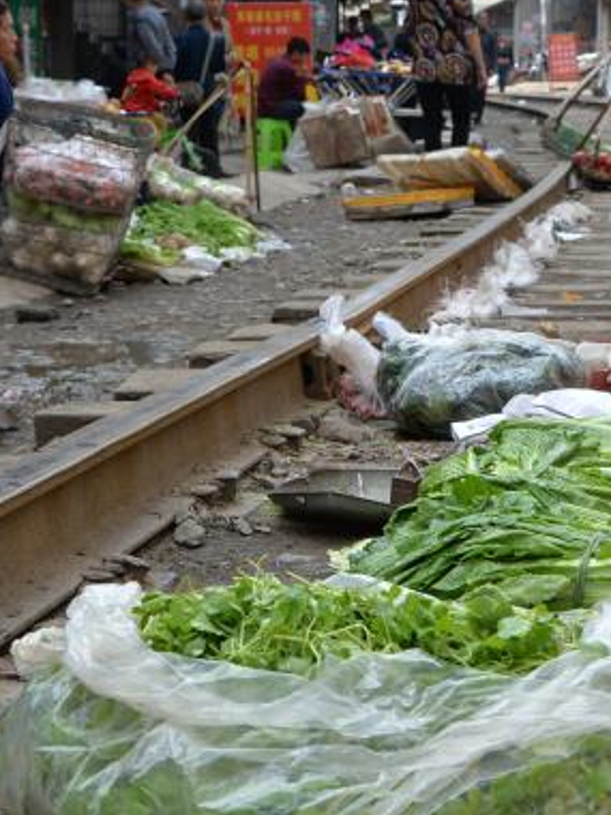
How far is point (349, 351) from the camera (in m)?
5.465
